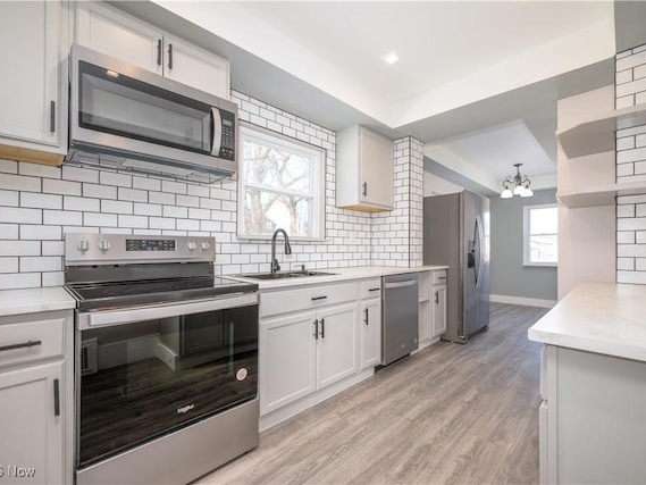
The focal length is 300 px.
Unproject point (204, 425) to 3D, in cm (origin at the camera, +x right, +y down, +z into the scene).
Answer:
(-57, 89, 150)

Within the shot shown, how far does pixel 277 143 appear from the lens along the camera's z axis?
2.75 m

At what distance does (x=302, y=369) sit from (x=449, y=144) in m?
3.71

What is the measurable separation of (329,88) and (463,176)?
3422 mm

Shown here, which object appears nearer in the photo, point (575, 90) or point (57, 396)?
point (57, 396)

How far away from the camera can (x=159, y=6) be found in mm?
1589

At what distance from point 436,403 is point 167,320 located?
1.90 metres

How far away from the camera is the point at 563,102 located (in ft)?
7.79

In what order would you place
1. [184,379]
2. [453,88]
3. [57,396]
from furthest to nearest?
[453,88], [184,379], [57,396]

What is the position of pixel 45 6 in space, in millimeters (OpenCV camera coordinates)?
(-1214, -1039, 1389)

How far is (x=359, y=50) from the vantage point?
2.32 m

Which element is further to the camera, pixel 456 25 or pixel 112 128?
pixel 456 25

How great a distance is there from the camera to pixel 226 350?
5.23 feet

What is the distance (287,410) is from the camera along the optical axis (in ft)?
6.65

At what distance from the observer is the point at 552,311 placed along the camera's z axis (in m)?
1.02

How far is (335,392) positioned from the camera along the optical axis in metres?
2.33

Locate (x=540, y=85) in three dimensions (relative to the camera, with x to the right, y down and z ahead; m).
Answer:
(1.66, -1.19, 2.23)

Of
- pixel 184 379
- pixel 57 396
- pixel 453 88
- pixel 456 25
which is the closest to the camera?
pixel 57 396

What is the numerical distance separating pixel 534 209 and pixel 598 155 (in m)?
4.35

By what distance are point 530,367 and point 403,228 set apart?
182 centimetres

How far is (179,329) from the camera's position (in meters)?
1.43

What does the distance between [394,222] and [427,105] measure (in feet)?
4.12
